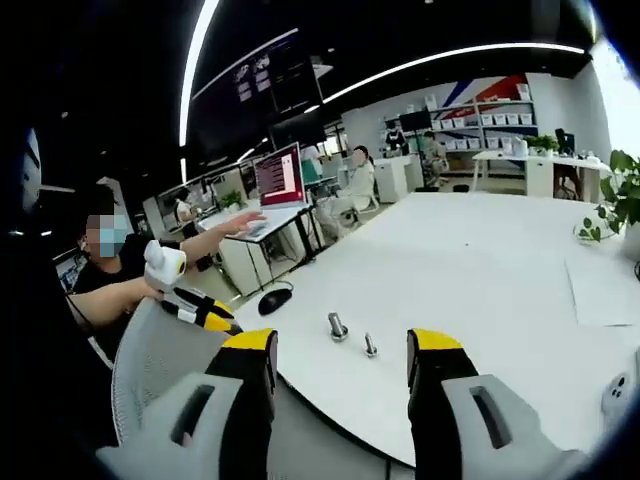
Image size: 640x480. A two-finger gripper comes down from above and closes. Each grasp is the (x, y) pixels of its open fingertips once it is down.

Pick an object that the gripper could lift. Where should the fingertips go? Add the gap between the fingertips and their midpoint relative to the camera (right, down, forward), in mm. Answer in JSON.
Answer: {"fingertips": [[328, 336], [346, 316]], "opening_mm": 58, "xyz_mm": [11, 170, 385]}

